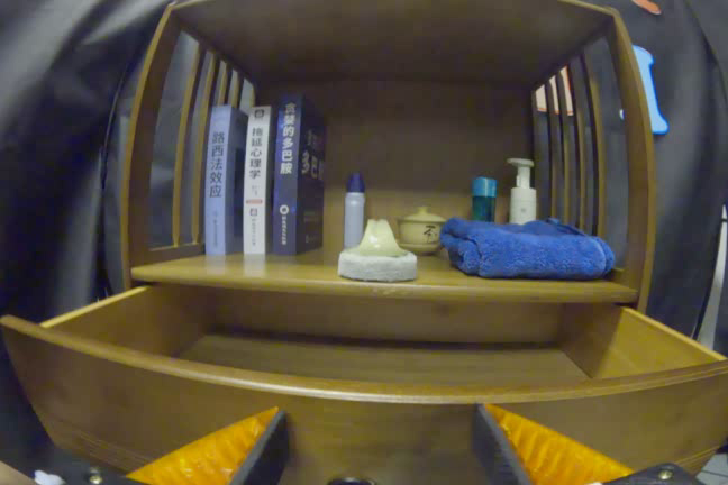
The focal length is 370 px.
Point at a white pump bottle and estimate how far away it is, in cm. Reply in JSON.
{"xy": [521, 190], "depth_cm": 56.4}
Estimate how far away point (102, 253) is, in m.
0.608
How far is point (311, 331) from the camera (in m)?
0.486
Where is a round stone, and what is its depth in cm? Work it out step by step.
Position in the image: (378, 263)
Opposite edges: (345, 249), (410, 251)
Apparent size = √((410 − 345)² + (251 − 249)²) = 65 px
True size ≈ 6.2 cm
Distance from the camera = focal length × true size ÷ apparent size = 370 × 6.2 ÷ 65 = 35.3 cm
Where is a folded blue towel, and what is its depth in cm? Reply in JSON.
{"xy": [527, 249], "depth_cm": 35.9}
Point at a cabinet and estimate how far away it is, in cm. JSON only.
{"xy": [389, 36], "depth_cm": 43.3}
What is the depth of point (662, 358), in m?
0.245
